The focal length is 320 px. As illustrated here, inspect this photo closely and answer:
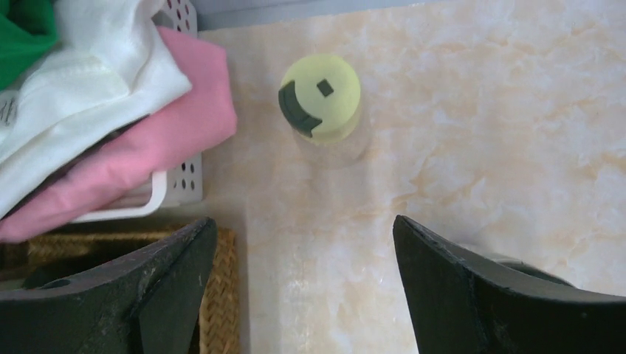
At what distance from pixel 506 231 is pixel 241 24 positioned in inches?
12.09

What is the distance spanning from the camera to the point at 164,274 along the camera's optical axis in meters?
0.095

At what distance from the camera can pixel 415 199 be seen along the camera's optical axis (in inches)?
10.65

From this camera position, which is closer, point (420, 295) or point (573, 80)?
point (420, 295)

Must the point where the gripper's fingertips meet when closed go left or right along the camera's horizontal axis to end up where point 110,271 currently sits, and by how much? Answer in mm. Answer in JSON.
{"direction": "left", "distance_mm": 50}

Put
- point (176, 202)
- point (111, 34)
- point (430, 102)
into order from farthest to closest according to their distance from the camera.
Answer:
1. point (430, 102)
2. point (176, 202)
3. point (111, 34)

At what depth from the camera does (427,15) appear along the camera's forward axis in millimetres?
282

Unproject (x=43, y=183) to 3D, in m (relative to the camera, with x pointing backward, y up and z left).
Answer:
(-0.197, -0.003, 0.168)

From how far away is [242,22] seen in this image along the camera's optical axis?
1.034 feet

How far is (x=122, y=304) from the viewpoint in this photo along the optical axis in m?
0.074

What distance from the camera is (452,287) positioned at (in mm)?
89

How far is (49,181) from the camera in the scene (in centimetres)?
19.7

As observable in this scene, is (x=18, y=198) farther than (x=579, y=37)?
No

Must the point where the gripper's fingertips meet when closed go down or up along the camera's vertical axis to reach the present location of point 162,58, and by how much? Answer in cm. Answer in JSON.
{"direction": "up", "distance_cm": 9.5}

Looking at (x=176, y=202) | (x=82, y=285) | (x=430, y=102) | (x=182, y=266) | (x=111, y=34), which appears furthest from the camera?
(x=430, y=102)

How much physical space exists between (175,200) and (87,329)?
19.2 cm

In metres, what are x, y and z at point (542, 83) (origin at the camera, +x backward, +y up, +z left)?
(-0.263, 0.080, -0.191)

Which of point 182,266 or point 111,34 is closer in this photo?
point 182,266

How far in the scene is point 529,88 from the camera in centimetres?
26.4

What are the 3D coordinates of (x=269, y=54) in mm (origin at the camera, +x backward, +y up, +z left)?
(-300, 118, 41)

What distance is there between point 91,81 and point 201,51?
7.3cm

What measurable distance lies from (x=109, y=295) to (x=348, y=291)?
0.228 metres

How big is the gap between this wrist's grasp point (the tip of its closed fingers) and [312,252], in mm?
138

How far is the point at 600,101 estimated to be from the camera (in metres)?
0.256

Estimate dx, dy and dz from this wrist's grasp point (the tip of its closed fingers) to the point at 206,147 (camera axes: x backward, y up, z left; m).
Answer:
(-0.067, 0.042, 0.069)

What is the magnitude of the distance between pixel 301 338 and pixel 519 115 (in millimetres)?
264

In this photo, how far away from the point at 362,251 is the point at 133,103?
0.203 meters
